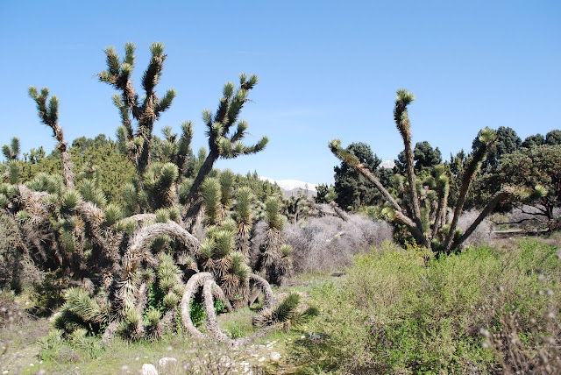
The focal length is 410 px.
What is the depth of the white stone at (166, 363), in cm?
504.3
